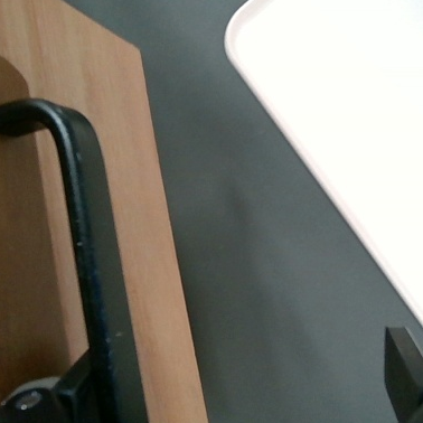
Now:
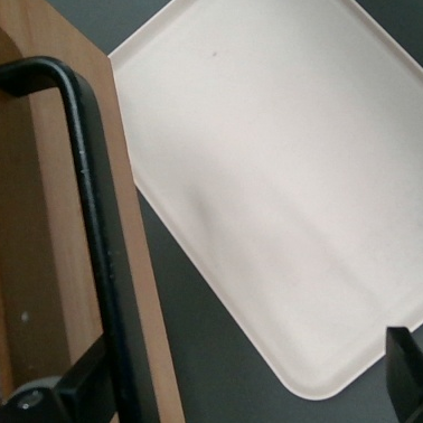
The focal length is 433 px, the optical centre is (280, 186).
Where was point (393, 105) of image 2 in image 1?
out of view
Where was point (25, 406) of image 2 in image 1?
on the gripper
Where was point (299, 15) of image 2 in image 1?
out of view
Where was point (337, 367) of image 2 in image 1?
out of view
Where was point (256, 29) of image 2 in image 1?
out of view
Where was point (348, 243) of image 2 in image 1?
out of view
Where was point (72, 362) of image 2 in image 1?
on the gripper
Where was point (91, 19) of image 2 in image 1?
out of view
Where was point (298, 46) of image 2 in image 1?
out of view
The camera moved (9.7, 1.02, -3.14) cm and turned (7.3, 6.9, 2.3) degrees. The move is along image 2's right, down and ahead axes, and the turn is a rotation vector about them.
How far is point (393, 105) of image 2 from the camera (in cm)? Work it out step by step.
In image 1: out of view, so can't triangulate
Estimated depth ≈ 38.1 cm
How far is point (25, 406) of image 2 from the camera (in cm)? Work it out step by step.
In image 1: it moves with the camera, so can't triangulate
Estimated depth ≈ 9.6 cm
